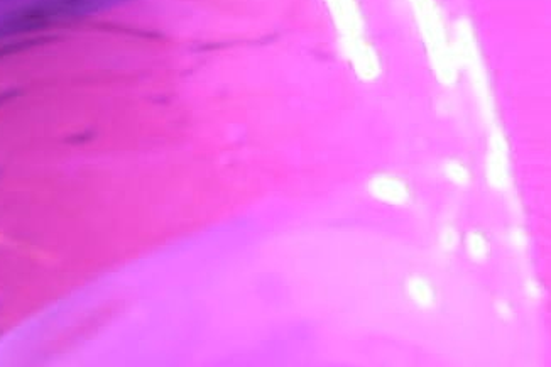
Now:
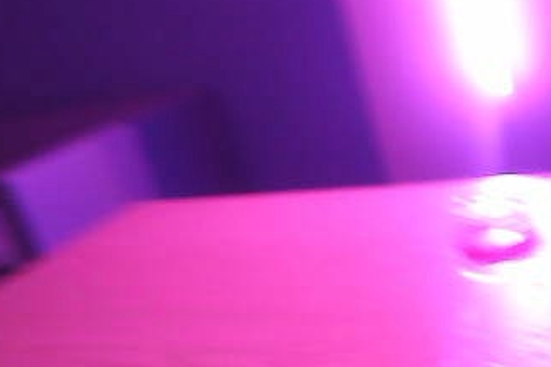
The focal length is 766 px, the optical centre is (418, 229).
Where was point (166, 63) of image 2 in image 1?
out of view
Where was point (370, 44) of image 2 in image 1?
out of view
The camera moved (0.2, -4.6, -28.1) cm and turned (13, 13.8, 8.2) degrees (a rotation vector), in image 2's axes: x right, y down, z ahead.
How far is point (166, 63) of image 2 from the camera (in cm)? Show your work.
In image 1: out of view, so can't triangulate
Depth ≈ 248.8 cm
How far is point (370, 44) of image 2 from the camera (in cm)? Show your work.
In image 1: out of view, so can't triangulate
Depth ≈ 184.7 cm
